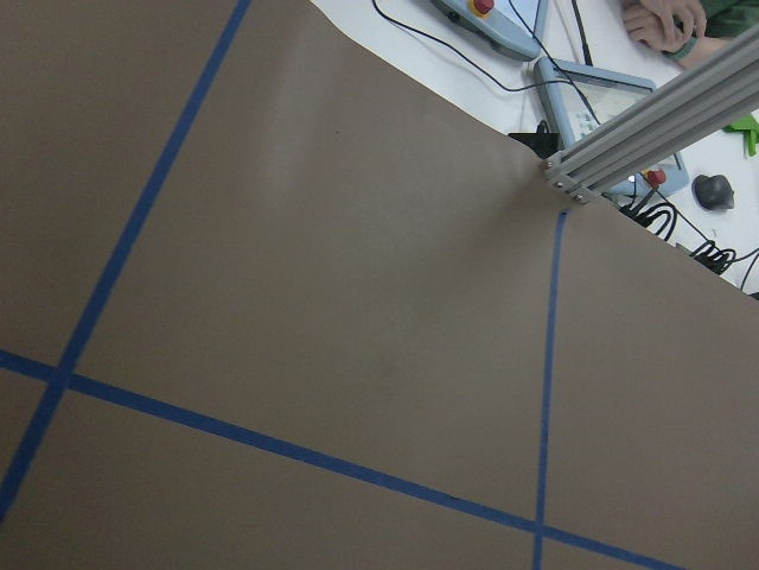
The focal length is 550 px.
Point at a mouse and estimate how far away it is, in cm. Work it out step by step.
Pixel: (713, 190)
Edge pixels: (713, 176), (713, 209)
Span in pixels = 209 - 176 = 33 px
Real span ≈ 6.0 cm
Depth = focal length · real span / span in pixels = 550 · 6.0 / 33 = 100.0 cm
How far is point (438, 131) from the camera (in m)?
0.580
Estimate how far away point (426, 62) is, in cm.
75.9
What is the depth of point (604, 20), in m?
1.047
